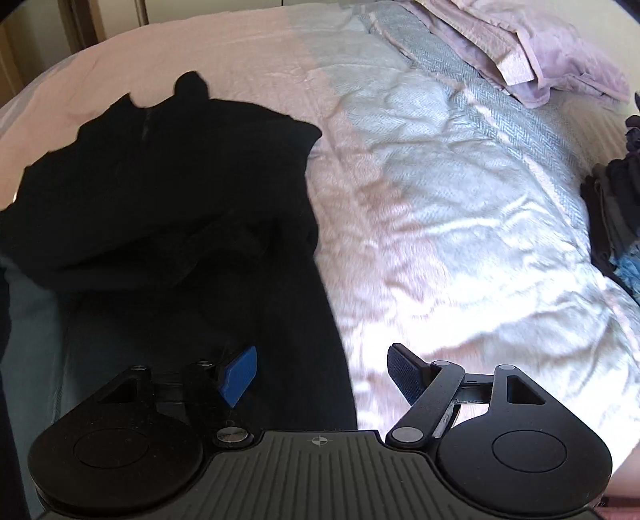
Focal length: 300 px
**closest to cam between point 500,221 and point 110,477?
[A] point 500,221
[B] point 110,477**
[B]

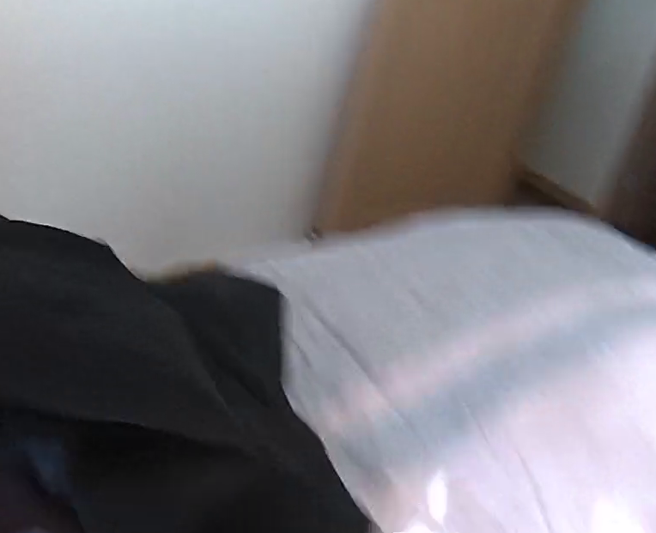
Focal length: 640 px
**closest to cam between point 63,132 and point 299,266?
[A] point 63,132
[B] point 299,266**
[B]

